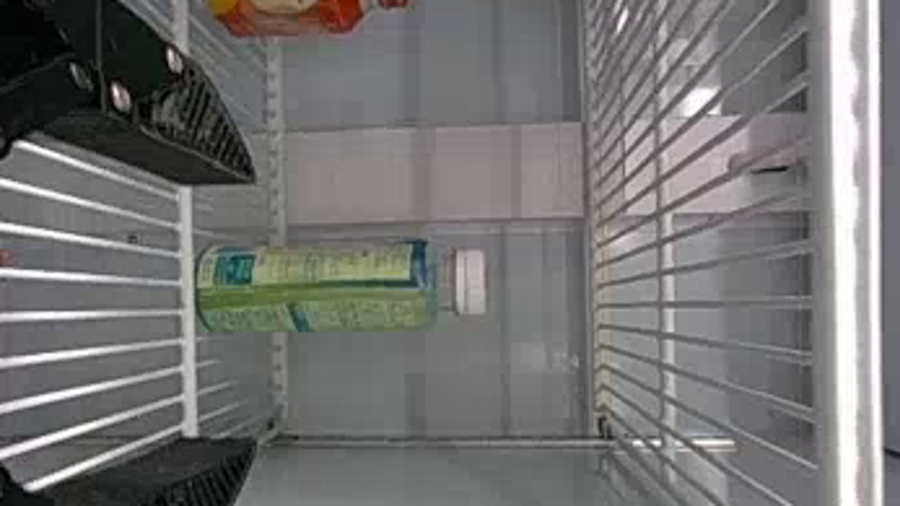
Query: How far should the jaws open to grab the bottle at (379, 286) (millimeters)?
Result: 51 mm.
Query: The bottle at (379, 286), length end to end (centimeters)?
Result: 17.2 cm.
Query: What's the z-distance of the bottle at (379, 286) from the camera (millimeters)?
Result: 332 mm.
